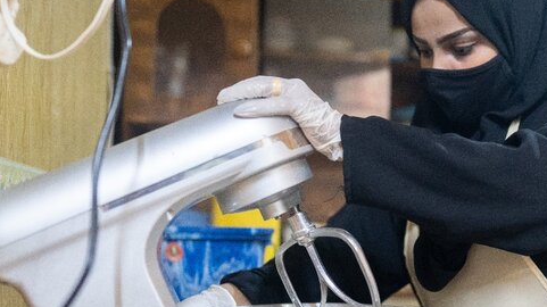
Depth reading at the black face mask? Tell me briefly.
The camera is 130.6 centimeters from the black face mask.
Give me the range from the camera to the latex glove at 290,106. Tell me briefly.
Depth: 91.6 centimeters.
